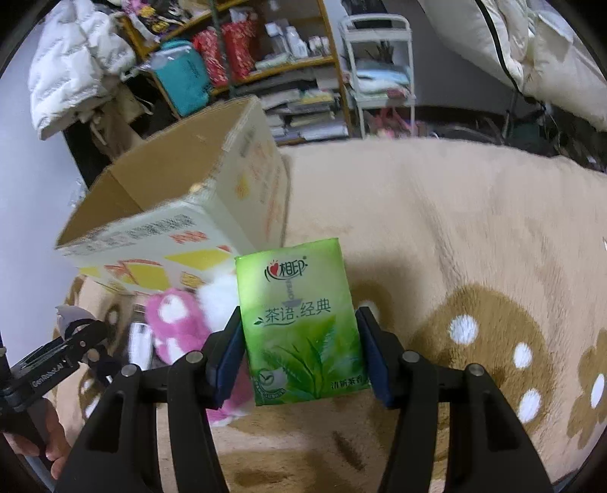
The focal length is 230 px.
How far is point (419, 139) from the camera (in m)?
0.267
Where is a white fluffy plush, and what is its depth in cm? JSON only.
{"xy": [218, 297], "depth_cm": 14.4}
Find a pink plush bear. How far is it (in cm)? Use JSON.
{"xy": [175, 319], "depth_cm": 13.6}
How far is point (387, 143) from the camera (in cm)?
27.2
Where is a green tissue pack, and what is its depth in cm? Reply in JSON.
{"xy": [304, 351], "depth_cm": 9.2}
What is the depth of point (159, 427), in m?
0.142
